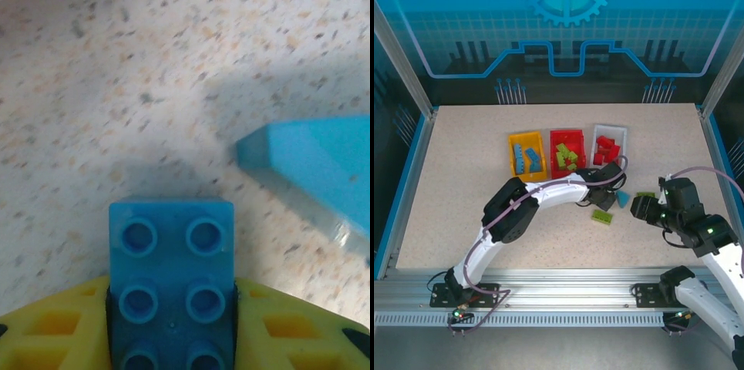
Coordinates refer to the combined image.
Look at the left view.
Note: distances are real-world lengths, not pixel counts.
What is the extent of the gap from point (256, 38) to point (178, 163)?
0.158 ft

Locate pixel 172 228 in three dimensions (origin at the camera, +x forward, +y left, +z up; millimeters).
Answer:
(75, 3, -11)

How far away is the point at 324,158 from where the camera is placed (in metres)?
0.07

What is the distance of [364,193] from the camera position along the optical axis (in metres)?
0.07

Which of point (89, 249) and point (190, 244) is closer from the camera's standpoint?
point (190, 244)

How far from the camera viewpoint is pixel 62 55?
9.5 centimetres

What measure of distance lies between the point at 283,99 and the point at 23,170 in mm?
88

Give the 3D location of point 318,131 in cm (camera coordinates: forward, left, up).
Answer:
(6.8, -3.0, 1.2)

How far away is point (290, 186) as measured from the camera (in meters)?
0.07

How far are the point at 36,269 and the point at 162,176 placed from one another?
51 millimetres

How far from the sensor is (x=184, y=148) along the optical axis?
9.8 cm

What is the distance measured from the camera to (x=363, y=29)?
0.328ft

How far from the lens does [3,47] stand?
94mm

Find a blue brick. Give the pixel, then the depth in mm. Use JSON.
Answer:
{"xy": [170, 240], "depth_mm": 75}

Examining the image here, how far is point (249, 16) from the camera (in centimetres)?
9.8

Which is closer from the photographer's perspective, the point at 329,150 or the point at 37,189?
the point at 329,150

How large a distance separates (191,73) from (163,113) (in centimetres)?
1.6
